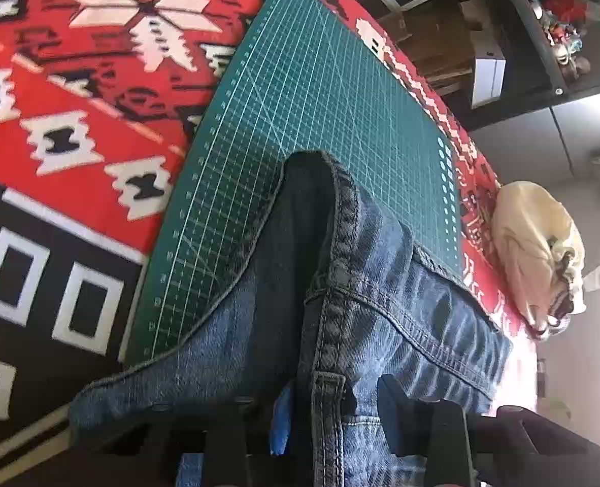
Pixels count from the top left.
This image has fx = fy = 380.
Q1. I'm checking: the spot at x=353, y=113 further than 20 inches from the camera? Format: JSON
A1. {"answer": false}

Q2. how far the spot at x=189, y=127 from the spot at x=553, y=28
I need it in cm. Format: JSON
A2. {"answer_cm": 145.2}

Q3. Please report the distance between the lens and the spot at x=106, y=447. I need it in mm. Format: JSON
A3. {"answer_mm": 68}

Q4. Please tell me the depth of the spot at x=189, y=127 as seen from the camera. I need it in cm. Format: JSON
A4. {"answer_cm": 18.1}

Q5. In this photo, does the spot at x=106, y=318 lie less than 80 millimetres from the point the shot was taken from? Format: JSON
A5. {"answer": false}

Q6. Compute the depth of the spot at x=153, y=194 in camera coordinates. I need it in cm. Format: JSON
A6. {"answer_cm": 15.9}

